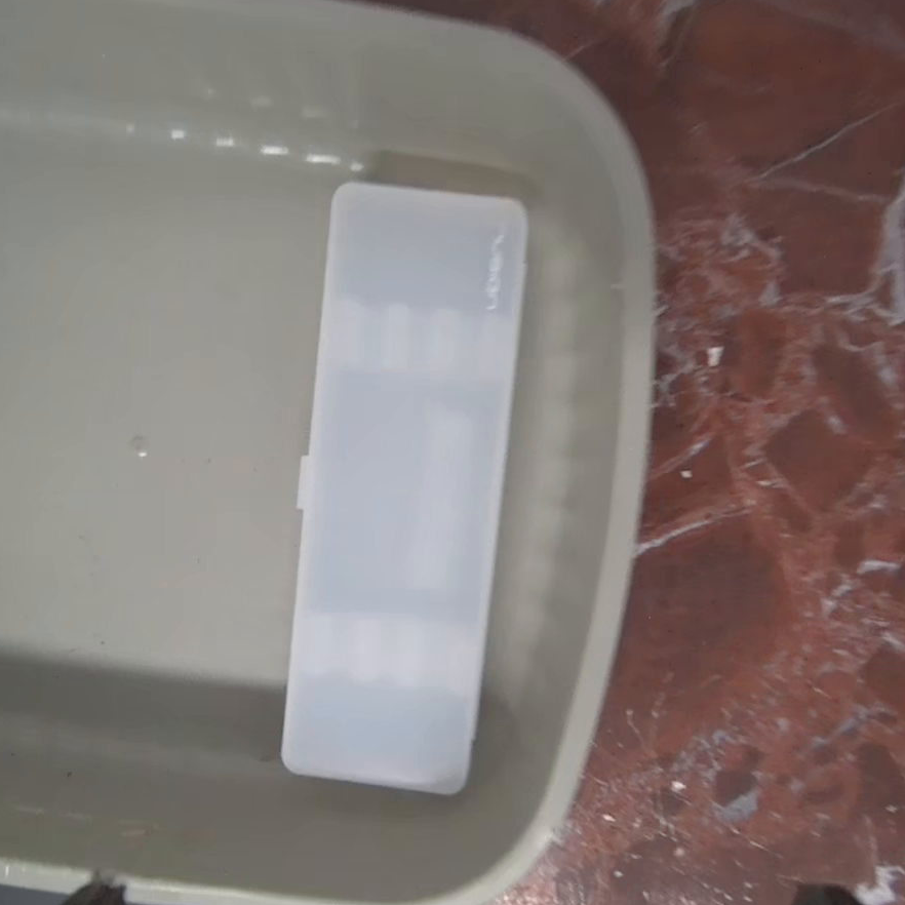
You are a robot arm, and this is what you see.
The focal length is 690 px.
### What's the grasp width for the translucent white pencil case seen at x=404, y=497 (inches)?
2.8

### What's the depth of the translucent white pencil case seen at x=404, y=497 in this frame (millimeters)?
245

